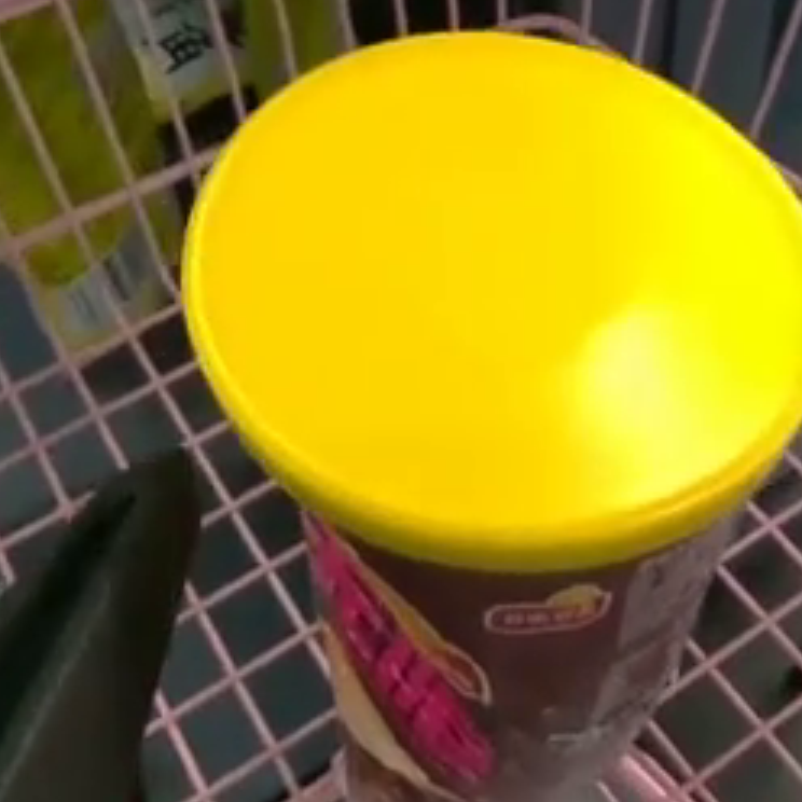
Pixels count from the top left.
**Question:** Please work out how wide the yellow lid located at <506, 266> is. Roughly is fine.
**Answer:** The estimated width of the yellow lid located at <506, 266> is 7 centimetres.

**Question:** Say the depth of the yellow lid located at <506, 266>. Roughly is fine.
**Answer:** Looking through the camera, the yellow lid located at <506, 266> is about 12 centimetres away.

